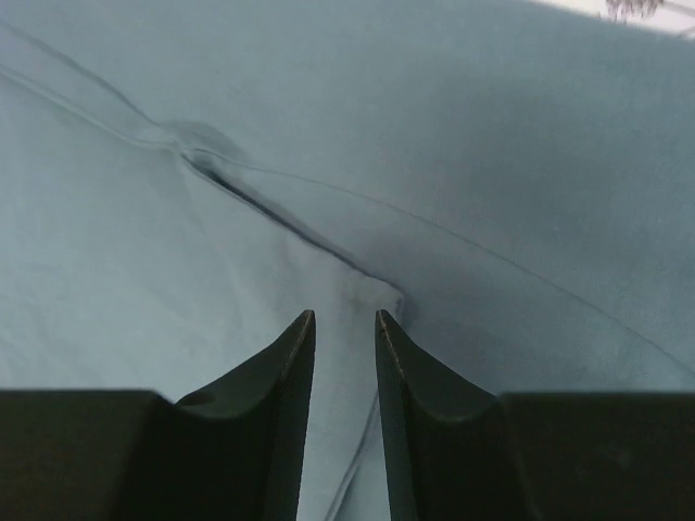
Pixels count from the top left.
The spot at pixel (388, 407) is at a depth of 3.9 inches.
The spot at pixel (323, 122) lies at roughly 7.1 inches from the camera.
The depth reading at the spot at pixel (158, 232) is 9.1 inches.
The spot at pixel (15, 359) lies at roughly 12.4 inches from the camera.
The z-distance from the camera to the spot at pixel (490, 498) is 1.5 inches.
